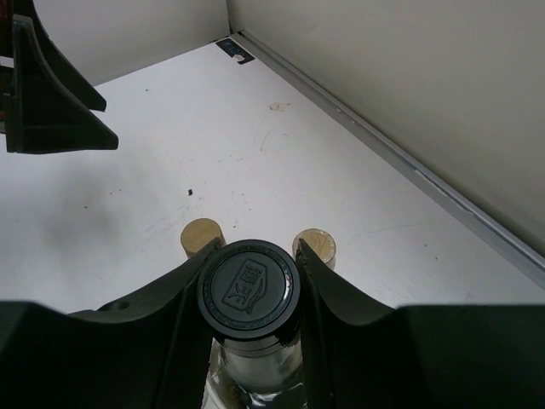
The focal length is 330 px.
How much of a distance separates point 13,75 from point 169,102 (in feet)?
1.052

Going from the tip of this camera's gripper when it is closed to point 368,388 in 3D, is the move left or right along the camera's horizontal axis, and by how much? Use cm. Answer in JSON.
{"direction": "right", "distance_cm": 1.8}

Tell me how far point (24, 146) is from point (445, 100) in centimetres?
43.5

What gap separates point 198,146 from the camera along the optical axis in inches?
19.73

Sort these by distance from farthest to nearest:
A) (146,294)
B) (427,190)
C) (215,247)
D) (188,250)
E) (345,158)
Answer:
1. (345,158)
2. (427,190)
3. (188,250)
4. (215,247)
5. (146,294)

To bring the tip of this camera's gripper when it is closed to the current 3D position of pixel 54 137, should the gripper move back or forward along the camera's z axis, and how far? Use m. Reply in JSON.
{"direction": "forward", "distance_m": 0.132}

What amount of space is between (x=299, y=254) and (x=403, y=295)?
26.5cm

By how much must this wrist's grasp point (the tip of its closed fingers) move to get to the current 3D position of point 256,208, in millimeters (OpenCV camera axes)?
(-14, -18, 275)

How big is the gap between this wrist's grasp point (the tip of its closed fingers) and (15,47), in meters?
0.229

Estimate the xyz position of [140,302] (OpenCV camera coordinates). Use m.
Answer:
(-0.031, 0.022, 0.078)

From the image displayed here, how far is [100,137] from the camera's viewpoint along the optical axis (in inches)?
11.97

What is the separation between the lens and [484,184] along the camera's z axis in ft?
1.328

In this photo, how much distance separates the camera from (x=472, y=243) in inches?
14.80

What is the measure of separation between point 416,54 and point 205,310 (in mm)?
418

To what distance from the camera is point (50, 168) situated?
1.621ft

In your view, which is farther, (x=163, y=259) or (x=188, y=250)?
(x=163, y=259)

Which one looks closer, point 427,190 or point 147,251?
point 147,251

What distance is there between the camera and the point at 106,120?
0.555 meters

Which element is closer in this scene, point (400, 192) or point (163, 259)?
point (163, 259)

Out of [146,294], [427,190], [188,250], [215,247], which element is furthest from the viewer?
[427,190]

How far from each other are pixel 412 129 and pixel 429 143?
0.103 feet

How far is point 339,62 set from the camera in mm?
523

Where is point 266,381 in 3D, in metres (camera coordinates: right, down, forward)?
(-0.002, 0.063, 0.122)

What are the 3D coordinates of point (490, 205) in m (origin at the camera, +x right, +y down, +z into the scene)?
(0.272, -0.005, 0.414)

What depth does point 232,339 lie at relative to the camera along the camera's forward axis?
3.57 inches

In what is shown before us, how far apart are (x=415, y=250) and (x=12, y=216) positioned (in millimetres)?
516

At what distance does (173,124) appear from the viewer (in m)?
0.536
